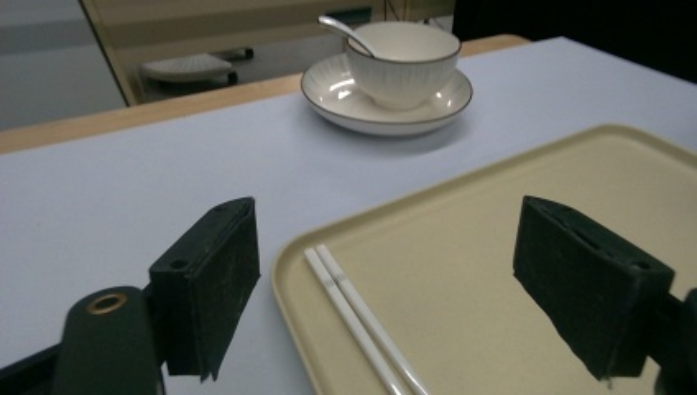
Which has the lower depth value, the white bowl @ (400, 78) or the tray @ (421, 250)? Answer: tray
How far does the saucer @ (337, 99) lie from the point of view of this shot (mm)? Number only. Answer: 395
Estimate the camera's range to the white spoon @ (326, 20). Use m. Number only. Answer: 0.345
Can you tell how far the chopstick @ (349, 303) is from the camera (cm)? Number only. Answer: 21.2
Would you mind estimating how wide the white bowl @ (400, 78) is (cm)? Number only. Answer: 9.7
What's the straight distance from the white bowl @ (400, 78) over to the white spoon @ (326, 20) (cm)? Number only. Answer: 9.6
